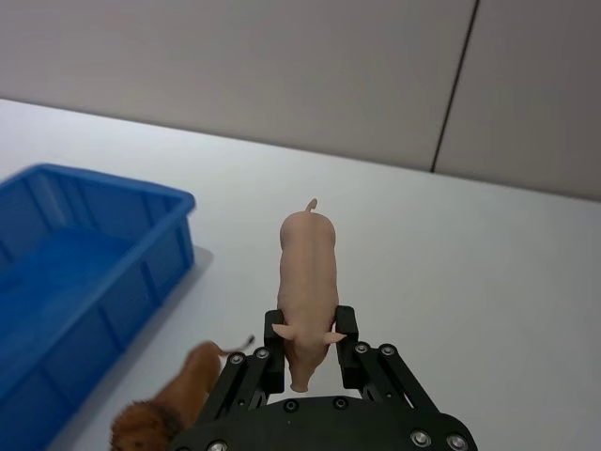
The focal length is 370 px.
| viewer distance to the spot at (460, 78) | 43.1 cm |
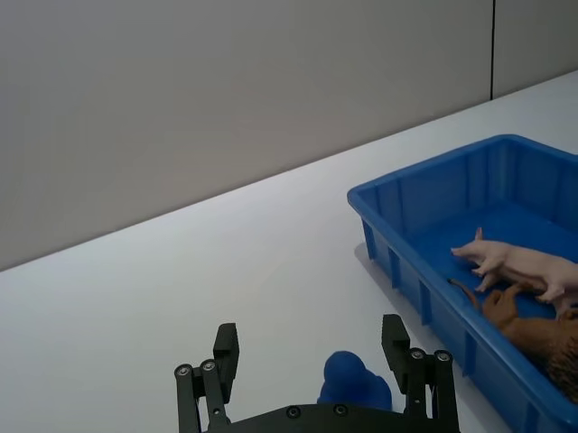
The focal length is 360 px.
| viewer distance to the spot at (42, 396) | 28.2 cm |
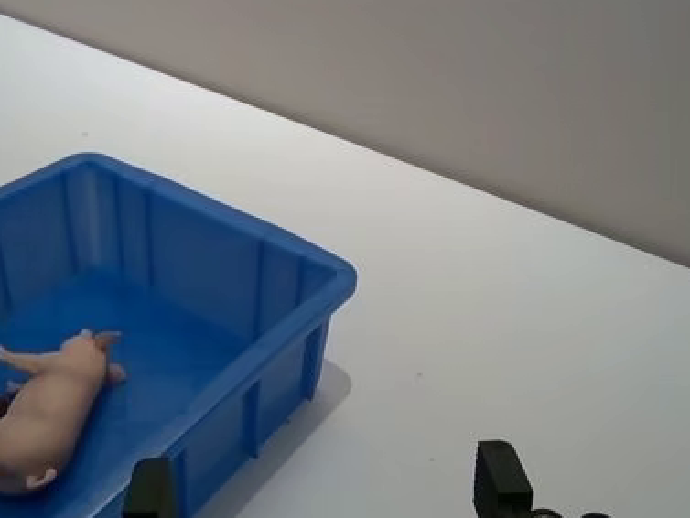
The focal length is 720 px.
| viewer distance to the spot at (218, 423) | 27.9 cm |
